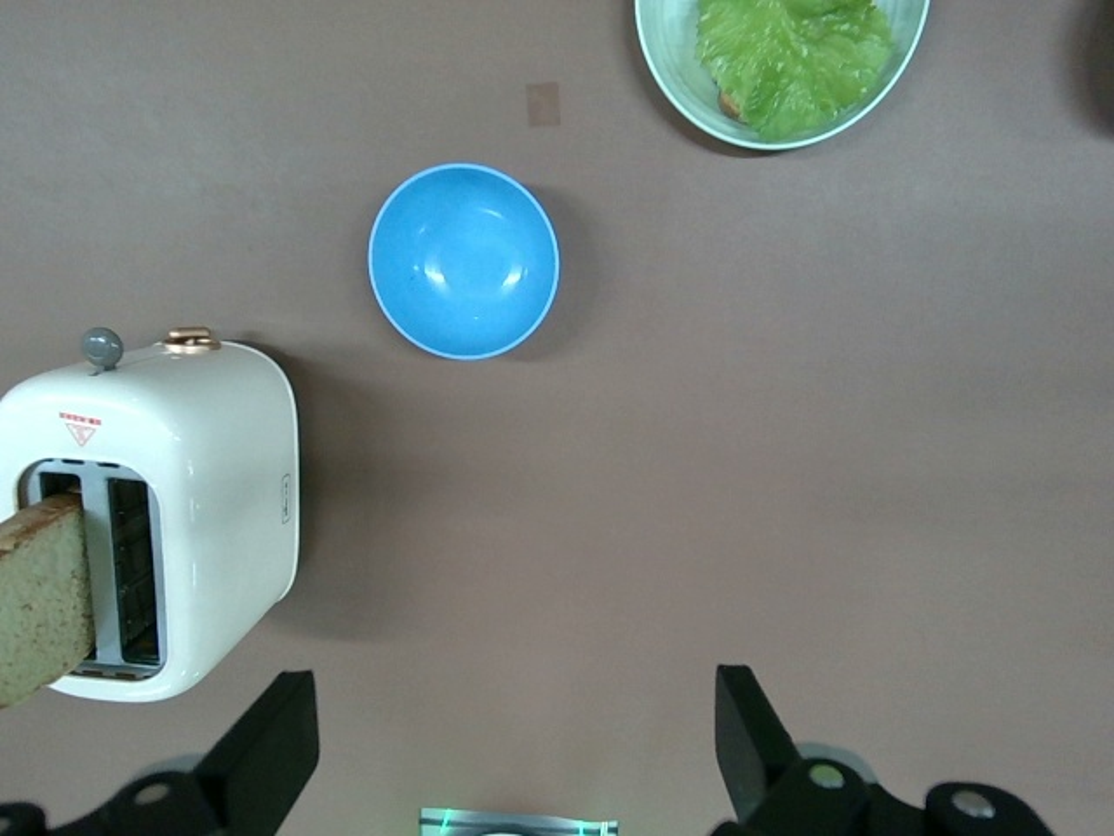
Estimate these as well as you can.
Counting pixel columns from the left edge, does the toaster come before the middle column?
yes
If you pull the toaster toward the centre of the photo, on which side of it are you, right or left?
right
